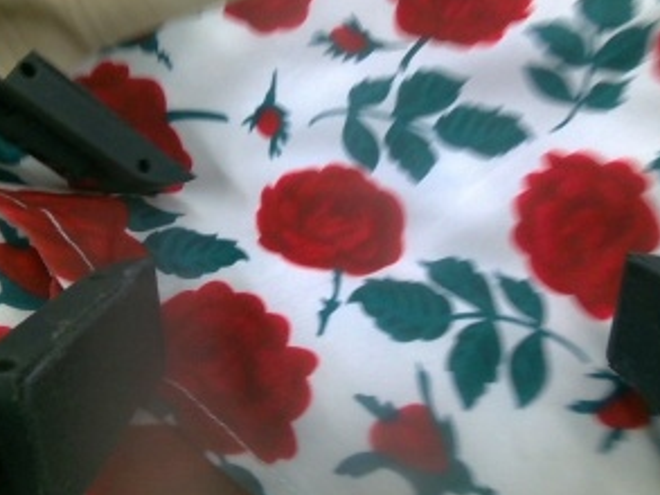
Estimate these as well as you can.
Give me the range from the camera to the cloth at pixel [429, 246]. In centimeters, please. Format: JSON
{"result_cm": 11.5}
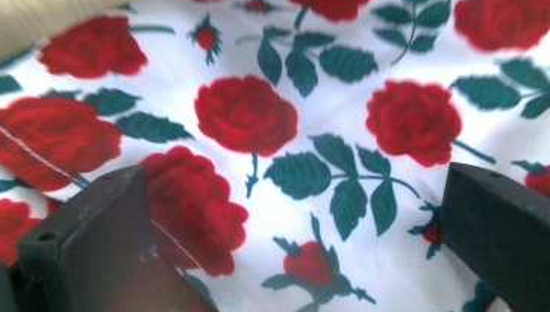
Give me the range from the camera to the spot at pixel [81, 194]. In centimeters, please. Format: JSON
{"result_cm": 7.2}
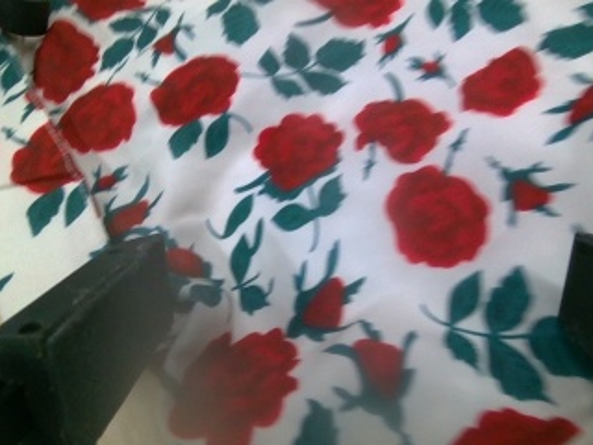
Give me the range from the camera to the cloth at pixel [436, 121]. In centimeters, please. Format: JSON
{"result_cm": 13.5}
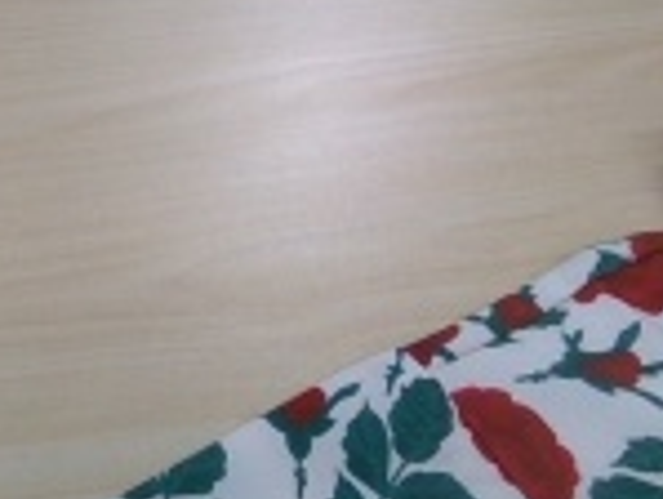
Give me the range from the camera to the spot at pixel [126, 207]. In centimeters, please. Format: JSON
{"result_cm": 25.7}
